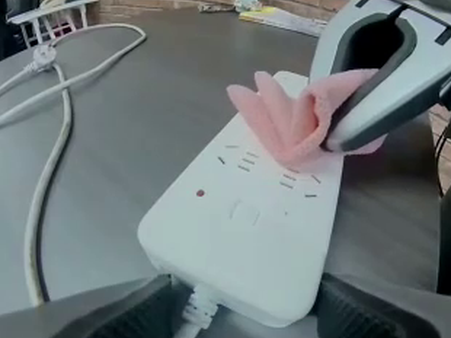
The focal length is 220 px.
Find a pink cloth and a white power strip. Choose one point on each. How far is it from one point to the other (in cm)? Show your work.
Pink cloth: pixel (291, 127), depth ≈ 11.5 cm
White power strip: pixel (242, 226), depth ≈ 9.9 cm
Offset in the image plane ≈ 5.6 cm
Depth offset = 11.5 − 9.9 = 1.6 cm
Total distance = √(offset in the image plane² + depth offset²) = √(5.6² + 1.6²) = 5.8 cm
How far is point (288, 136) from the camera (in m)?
0.122
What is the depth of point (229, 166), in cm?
12.3
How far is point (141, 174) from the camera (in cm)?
15.0
